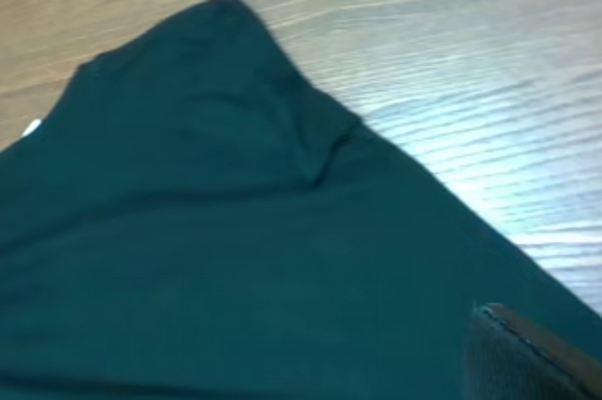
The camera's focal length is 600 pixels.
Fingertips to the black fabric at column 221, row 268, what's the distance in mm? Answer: 429 mm
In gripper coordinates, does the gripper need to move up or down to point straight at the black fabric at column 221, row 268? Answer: down
